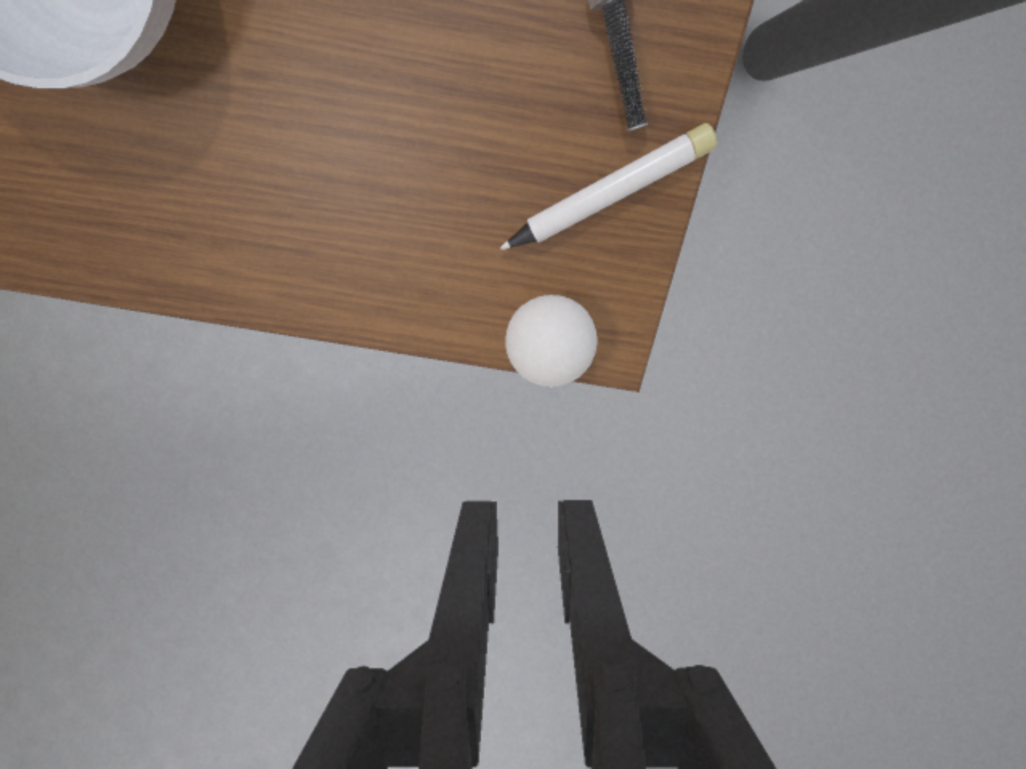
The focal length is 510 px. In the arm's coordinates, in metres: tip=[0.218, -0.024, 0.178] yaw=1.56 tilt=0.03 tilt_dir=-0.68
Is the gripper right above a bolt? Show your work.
Bolt: at (622, 58)
Spot straight below the gripper: (528, 379)
Gap right in the image ≈ 0.039 m
Gap up in the image ≈ 0.128 m
Image right, in the arm's axes = (cos(yaw), sin(yaw)) = (cos(1.56), sin(1.56)) = (0.011, 1.000)
Image up, in the arm's axes = (-sin(yaw), cos(yaw)) = (-1.000, 0.011)
Move = gap right × image right + gap up × image up = 0.039 × (0.011, 1.000) + 0.128 × (-1.000, 0.011) = (-0.128, 0.040) m
Target = tip + move = (0.218, -0.024) + (-0.128, 0.040) = (0.090, 0.016) m
Distance to move = √((-0.128)² + 0.040²) = 0.134 m
Lined up (within 0.02 m)? 0.134 ≥ 0.02, so no
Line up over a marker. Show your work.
Marker: at (616, 186)
Spot straight below the gripper: (528, 379)
Gap right in the image ≈ 0.039 m
Gap up in the image ≈ 0.081 m
Image right, in the arm's axes = (cos(yaw), sin(yaw)) = (cos(1.56), sin(1.56)) = (0.011, 1.000)
Image up, in the arm's axes = (-sin(yaw), cos(yaw)) = (-1.000, 0.011)
Move = gap right × image right + gap up × image up = 0.039 × (0.011, 1.000) + 0.081 × (-1.000, 0.011) = (-0.081, 0.040) m
Target = tip + move = (0.218, -0.024) + (-0.081, 0.040) = (0.137, 0.016) m
Distance to move = √((-0.081)² + 0.040²) = 0.090 m
Lined up already (within 0.02 m)? 0.090 ≥ 0.02, so no
